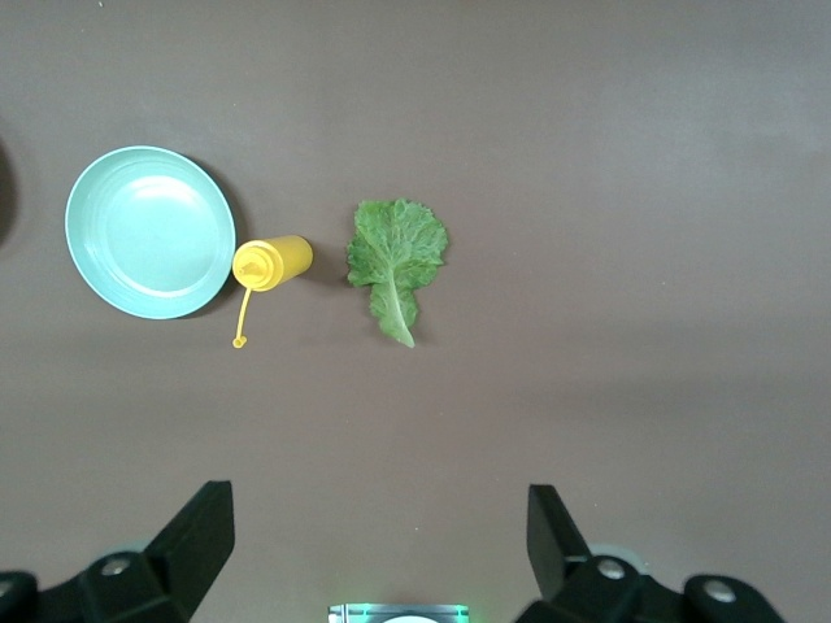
Report the 3D vector pointing from the gripper's fingertips to the yellow squeeze bottle. Axes: x forward, y left, z up. Units: inches. (11.5, 5.0, 4.2)
Relative to the point where the closed fingertips meet, find the position of the leaf along the camera axes x forward, y left, z up. Give the answer in inches. (16.4, 0.6, 5.4)
